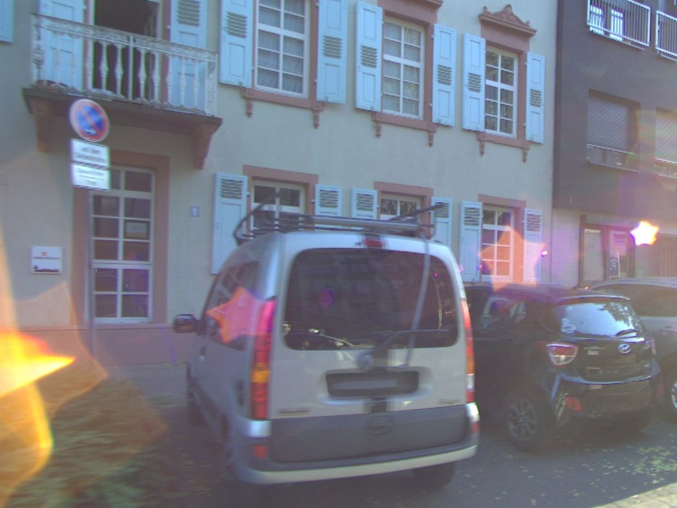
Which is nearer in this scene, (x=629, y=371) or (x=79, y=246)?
(x=629, y=371)

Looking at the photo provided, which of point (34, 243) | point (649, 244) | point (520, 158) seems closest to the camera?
point (34, 243)

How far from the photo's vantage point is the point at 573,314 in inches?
222

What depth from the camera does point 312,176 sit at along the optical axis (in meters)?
10.5

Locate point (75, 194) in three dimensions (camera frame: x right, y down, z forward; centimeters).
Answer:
(-384, -83, 903)

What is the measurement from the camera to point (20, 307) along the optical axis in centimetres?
876

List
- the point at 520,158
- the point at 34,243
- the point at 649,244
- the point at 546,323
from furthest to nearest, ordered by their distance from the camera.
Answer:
the point at 649,244, the point at 520,158, the point at 34,243, the point at 546,323

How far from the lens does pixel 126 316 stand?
9.51m

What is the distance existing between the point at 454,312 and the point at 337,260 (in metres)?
0.82

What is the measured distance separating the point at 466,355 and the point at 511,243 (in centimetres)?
931

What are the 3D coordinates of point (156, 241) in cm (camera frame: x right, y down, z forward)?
(-283, -18, 945)

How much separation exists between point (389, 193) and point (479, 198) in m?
2.09

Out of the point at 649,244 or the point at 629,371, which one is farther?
the point at 649,244

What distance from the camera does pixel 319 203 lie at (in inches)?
413

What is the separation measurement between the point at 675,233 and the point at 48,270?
17.1 metres

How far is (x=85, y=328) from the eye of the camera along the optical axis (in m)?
9.02

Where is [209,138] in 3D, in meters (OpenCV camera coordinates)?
(-2.08, -1.82, 9.83)

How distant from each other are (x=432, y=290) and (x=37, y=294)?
708 centimetres

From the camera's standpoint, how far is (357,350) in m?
3.38

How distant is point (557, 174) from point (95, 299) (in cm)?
968

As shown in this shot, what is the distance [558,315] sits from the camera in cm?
499

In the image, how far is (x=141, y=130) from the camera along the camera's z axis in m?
9.41
